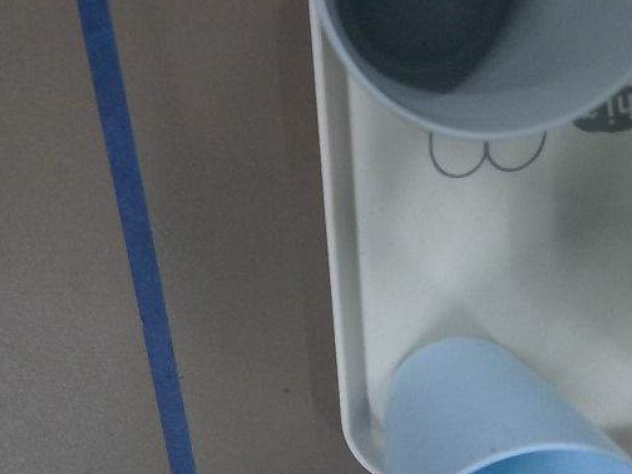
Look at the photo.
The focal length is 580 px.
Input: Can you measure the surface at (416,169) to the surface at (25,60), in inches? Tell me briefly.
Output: About 5.3 in, straight-line.
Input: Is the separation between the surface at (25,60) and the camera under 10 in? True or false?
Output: True.
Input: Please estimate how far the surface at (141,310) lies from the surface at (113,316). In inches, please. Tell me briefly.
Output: 0.4 in or so.
